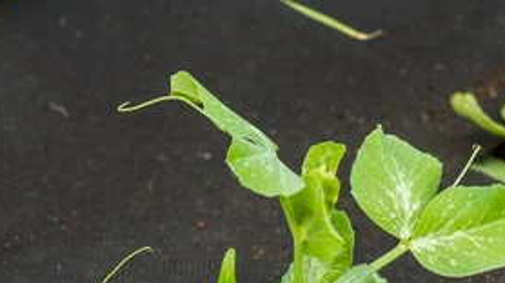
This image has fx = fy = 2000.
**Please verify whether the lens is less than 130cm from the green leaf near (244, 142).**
yes

